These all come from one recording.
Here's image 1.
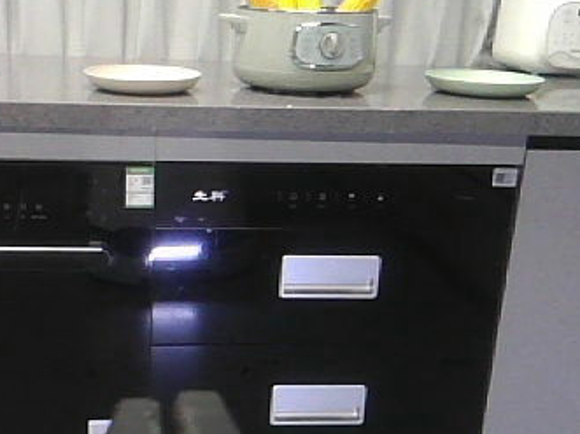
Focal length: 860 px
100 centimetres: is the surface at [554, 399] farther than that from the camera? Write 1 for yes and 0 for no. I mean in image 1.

1

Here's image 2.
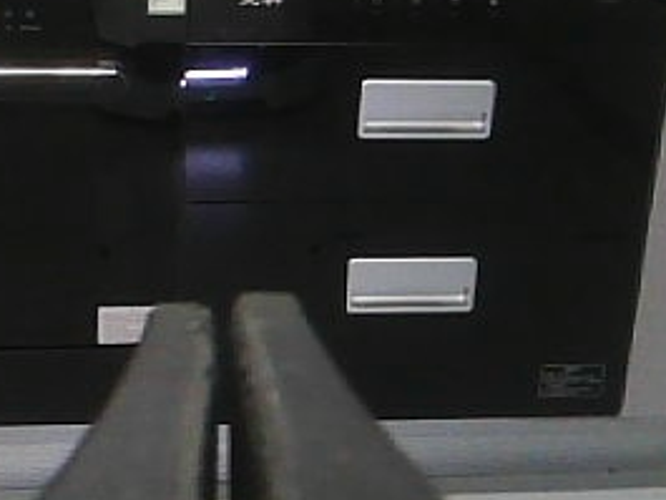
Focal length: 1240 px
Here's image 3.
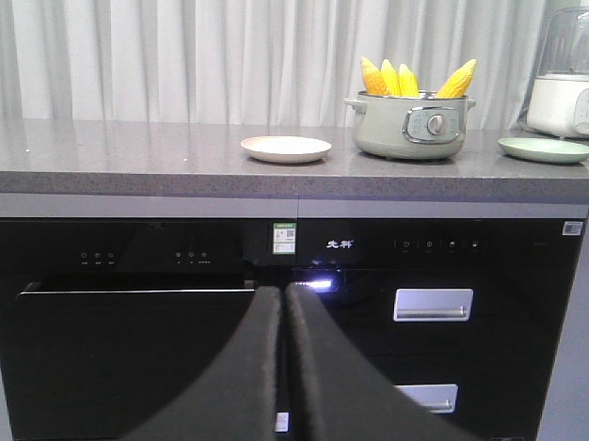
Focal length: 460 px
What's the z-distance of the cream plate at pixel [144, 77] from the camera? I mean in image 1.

147 centimetres

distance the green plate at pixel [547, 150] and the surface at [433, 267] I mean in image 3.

43 centimetres

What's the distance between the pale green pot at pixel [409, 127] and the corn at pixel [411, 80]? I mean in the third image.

22 centimetres

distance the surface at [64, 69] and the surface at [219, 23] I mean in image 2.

19 centimetres

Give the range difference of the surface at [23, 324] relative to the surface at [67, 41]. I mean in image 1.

-51 centimetres

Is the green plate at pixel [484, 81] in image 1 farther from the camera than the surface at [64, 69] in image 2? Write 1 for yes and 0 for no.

1

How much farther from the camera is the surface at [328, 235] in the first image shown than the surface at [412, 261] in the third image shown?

49 centimetres

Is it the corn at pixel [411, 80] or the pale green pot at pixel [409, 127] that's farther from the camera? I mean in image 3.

The corn

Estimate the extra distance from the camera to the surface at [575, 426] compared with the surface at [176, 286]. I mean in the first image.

24 centimetres

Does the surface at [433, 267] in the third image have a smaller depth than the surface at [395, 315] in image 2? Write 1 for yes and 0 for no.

1

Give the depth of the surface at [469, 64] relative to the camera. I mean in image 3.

100 centimetres

